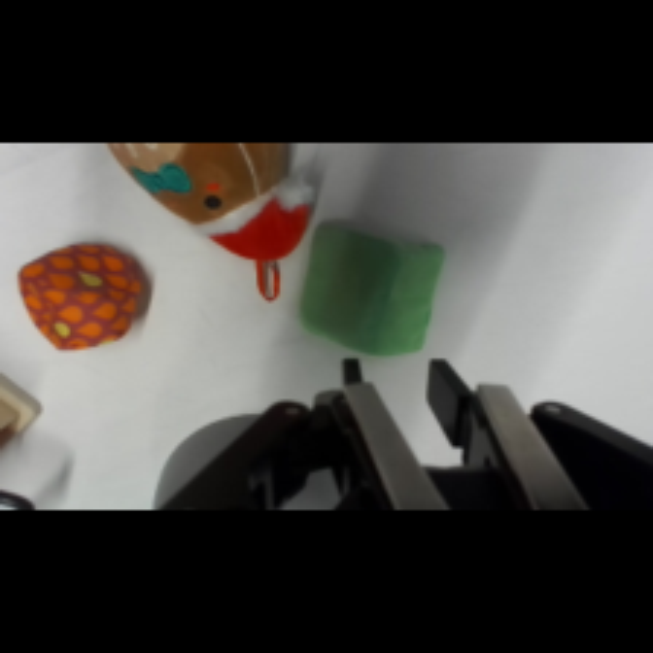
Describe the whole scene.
A dark gripper reaches over a white surface towards a soft-looking green block. To the left are a brown plush-like toy with a red and white hat and a small patterned orange and purple object. Parts of a few other items show at the lower left, including a rounded grey shape by the gripper.
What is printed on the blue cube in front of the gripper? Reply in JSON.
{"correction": "The cube-like object in front of the gripper is green, not blue, and no print is visible on it."}
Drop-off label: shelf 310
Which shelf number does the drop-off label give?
The drop-off label gives shelf 310.
check: width of the thing located at (371,287) < 20 centimeters? Reply YES or NO.
YES.
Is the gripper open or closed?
It is open.
I'd like to know which is nearer the camera: the red-and-tan toy located at (234,196) or the thing located at (371,287).
red-and-tan toy
